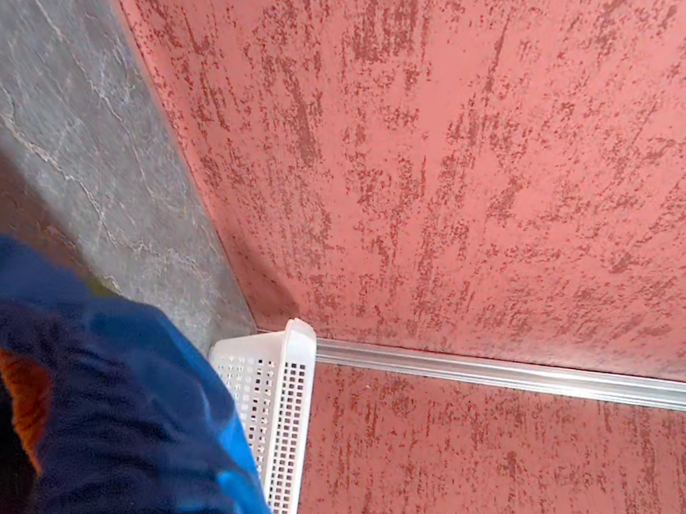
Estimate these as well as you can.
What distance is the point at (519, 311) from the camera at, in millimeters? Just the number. 770
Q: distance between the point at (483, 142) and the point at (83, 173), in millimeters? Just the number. 337
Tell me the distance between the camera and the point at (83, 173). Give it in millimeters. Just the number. 353
